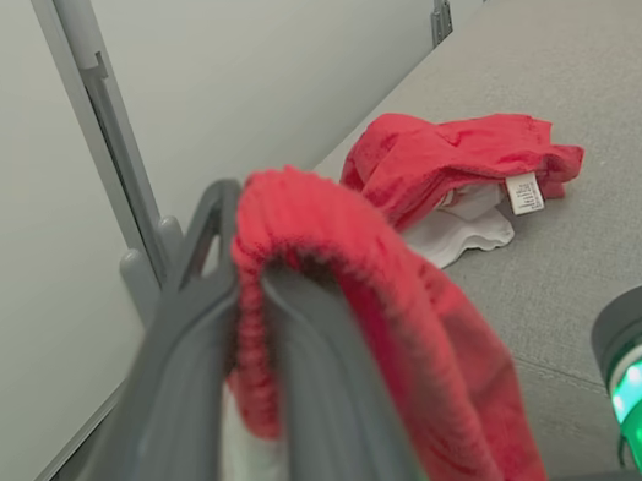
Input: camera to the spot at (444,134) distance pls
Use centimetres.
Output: 52.8cm
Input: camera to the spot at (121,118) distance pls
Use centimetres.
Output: 74.3cm
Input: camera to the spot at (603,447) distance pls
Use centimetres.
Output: 42.4cm
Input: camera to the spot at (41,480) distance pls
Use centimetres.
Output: 78.0cm
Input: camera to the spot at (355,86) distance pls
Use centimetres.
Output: 125.9cm
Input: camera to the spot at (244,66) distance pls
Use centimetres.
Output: 92.9cm
